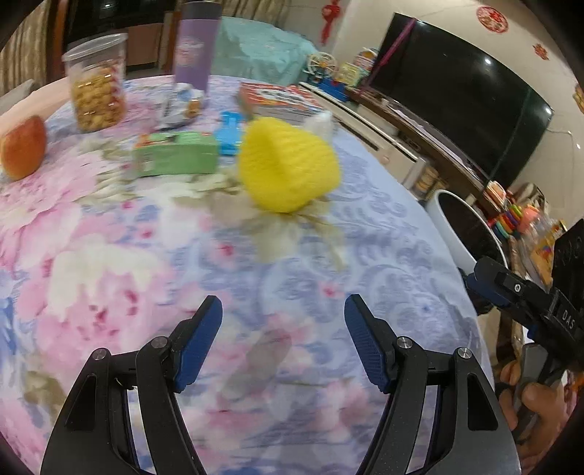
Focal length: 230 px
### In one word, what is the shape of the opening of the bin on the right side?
Round

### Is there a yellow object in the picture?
Yes, there is.

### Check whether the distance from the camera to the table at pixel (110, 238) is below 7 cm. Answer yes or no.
No.

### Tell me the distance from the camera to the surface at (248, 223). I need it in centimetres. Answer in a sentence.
By my estimate, the surface at (248, 223) is 18.1 cm from the camera.

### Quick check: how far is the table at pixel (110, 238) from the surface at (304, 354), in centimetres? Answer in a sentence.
The estimated distance from the surface at (304, 354) to the table at pixel (110, 238) is 16.5 cm.

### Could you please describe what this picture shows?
The picture shows black gripper fingers above a table with a floral covering, on which various items rest near a dark screen and an open-topped bin.

